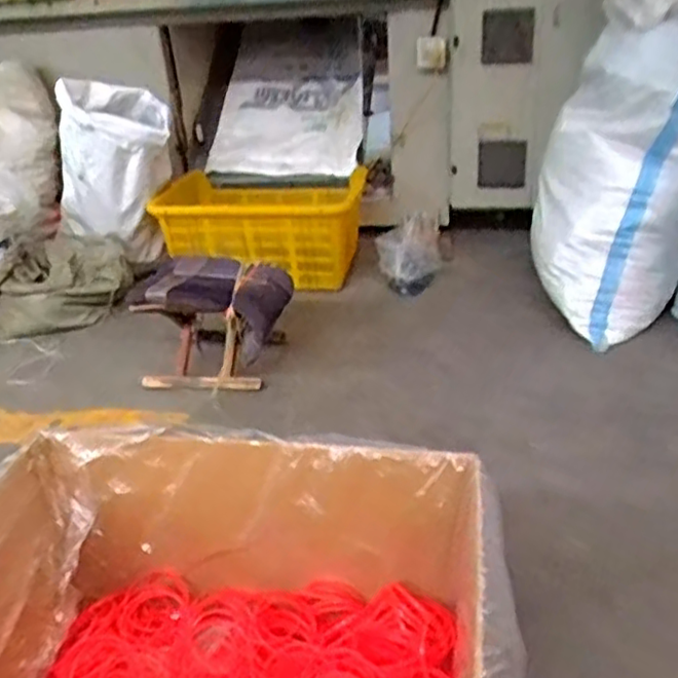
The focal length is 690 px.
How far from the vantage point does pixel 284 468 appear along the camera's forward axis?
876 mm

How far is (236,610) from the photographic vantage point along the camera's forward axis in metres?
0.958

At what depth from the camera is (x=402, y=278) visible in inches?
78.80

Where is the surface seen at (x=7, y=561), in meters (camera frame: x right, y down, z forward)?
(-0.395, 0.265, 0.826)

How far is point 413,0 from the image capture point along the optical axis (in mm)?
1987

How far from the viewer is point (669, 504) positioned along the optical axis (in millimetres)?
1220

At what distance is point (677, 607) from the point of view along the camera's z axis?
1.035 meters

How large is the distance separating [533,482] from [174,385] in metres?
0.803

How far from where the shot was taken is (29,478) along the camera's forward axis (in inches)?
34.87

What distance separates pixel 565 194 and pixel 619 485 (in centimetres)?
79.6

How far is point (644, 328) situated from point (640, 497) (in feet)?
2.064

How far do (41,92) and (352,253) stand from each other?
43.39 inches

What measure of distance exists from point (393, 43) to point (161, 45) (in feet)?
2.337

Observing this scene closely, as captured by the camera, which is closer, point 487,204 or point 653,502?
point 653,502

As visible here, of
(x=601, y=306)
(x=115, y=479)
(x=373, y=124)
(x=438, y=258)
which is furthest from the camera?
(x=373, y=124)

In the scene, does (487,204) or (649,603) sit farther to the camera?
(487,204)

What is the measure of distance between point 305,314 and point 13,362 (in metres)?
0.780

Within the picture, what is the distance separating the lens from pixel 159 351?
180.2 centimetres

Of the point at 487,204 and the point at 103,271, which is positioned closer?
the point at 103,271

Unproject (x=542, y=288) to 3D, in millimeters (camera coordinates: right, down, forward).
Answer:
(563, -140, 1914)

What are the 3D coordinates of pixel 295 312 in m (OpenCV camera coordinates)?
(-0.126, -0.076, 2.004)

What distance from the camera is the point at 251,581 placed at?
3.207ft

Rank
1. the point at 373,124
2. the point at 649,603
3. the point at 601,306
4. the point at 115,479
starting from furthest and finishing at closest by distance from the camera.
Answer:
the point at 373,124 > the point at 601,306 > the point at 649,603 > the point at 115,479
